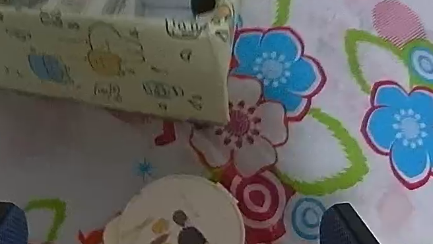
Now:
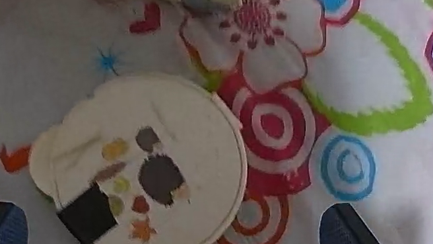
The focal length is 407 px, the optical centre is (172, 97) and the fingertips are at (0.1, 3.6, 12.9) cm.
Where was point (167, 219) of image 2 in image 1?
out of view
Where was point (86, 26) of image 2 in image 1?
[124, 142]
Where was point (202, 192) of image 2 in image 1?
out of view
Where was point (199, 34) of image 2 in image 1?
[202, 142]
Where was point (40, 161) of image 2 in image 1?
[111, 239]
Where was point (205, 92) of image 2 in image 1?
[212, 183]
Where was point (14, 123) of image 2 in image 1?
[85, 215]
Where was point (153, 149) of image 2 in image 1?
[184, 223]
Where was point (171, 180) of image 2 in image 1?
[198, 241]
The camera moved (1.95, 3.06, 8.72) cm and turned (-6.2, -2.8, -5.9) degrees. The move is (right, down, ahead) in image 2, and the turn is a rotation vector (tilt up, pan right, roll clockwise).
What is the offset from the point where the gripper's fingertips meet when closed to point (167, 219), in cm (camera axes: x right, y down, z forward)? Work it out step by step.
Match in image 1: out of view, so can't triangulate
Estimated depth ~ 14.0 cm
Right of the camera = (x - centre x) * depth / focal length = (167 - 172) * 14.0 / 407 = -0.2 cm
Down from the camera = (y - centre y) * depth / focal length = (219 - 97) * 14.0 / 407 = 4.2 cm
From the fingertips = (right, down, depth) - fingertips = (-0.2, 4.2, 14.0) - (0.1, 3.6, 12.9) = (-0.3, 0.6, 1.1) cm
Between the fingers? maybe
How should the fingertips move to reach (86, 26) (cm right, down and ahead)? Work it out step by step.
Match in image 1: (124, 142)
Lens distortion: small
With the camera's turn undone = (124, 142) rotated by (6.2, 2.8, 5.9) degrees = (142, 94)
Shift in y = 94 - 26 = 68 px
Pixels from centre = 94 - 97 = -3 px
Depth = (focal length * move down - pixels from centre * move ahead) / shift = (407 * 3.06 - (-3) * 8.72) / 68 = (1245.42 - (-26.16)) / 68 = 1271.58 / 68 = 18.7 cm
Right of the camera ~ -4.1 cm
Down from the camera ~ -3.4 cm
From the fingertips = (right, down, depth) - fingertips = (-4.1, -3.4, 18.7) - (0.1, 3.6, 12.9) = (-4.2, -7.0, 5.8) cm
Between the fingers? no
